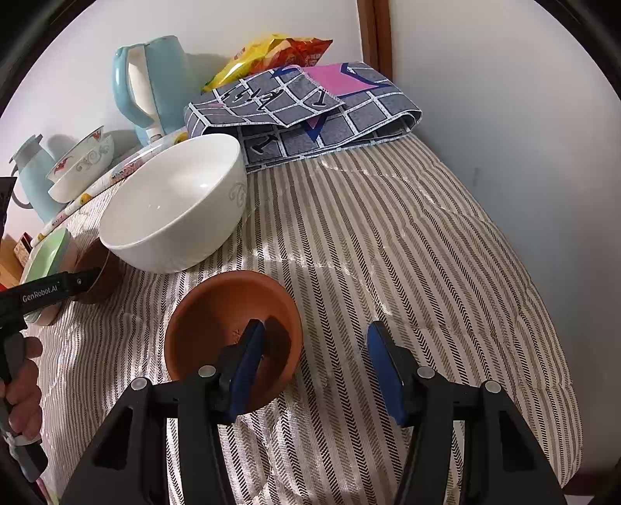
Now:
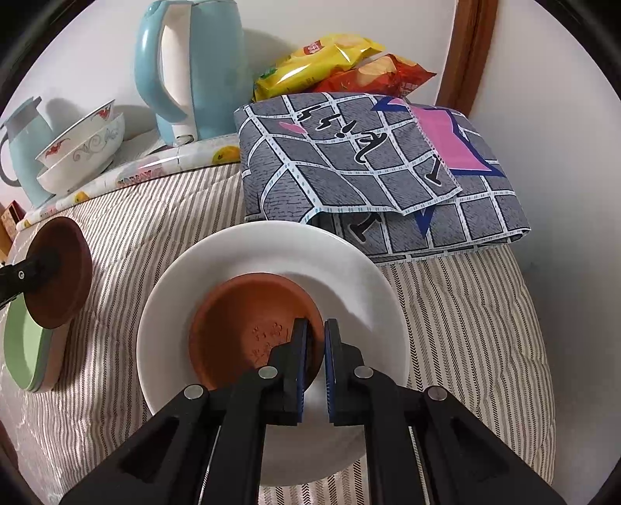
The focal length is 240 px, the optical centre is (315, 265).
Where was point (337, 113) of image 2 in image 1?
[246, 88]
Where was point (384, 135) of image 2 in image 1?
[281, 90]
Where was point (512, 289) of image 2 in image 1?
[419, 164]
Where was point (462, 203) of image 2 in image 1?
[349, 113]
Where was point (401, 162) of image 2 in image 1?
[293, 102]
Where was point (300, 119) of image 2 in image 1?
[222, 99]
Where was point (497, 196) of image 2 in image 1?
[380, 98]
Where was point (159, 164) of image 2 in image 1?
[139, 158]
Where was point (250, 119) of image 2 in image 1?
[189, 108]
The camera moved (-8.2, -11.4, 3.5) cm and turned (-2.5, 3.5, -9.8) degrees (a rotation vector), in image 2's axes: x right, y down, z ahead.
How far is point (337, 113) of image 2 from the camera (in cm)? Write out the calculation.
In image 1: (246, 88)
Lens distortion: too large to triangulate
Depth ≈ 19.0 cm
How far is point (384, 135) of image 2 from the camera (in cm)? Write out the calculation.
In image 1: (281, 90)
Lens distortion: too large to triangulate
Depth ≈ 19.2 cm
